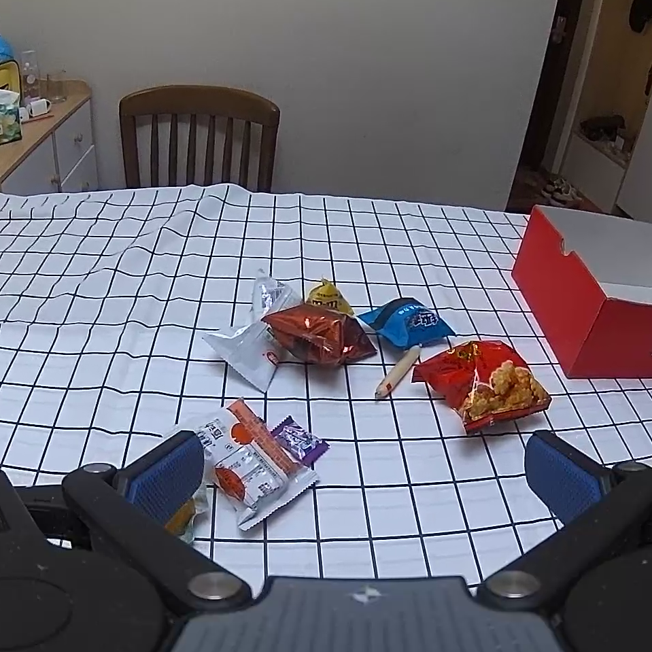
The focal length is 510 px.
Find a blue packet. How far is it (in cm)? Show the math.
Position in the image: (406, 322)
Opposite edges: (398, 299), (413, 346)
Span in pixels = sqrt((413 - 398)**2 + (346 - 299)**2) = 49 px
Actual span ~ 4.9 cm
Depth = focal length * actual span / span in pixels = 510 * 4.9 / 49 = 51.0 cm
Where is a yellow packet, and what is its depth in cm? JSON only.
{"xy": [327, 288], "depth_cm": 52.0}
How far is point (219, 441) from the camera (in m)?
0.34
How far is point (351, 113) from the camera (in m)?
1.33
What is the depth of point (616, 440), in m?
0.45
